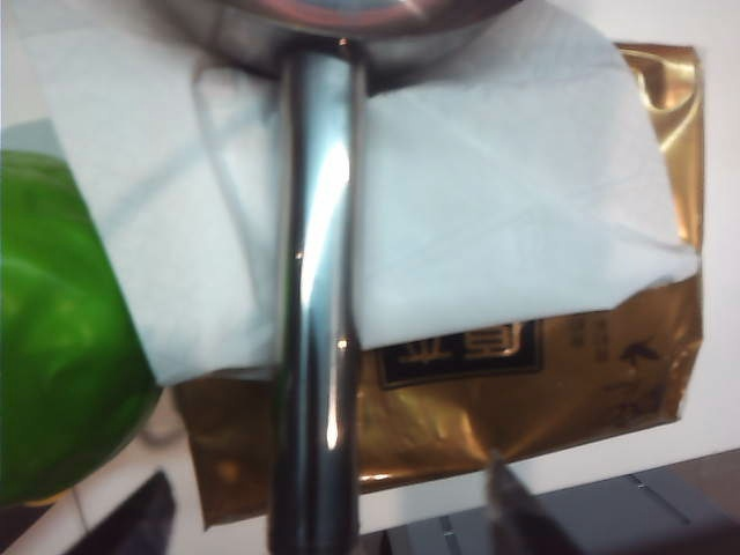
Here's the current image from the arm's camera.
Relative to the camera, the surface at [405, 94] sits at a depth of 0.13 m.
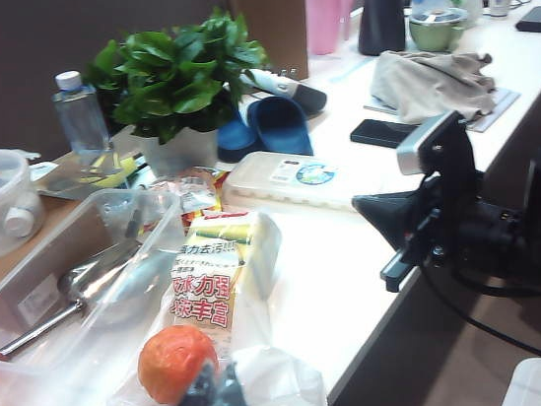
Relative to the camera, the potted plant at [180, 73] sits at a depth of 0.64 m.
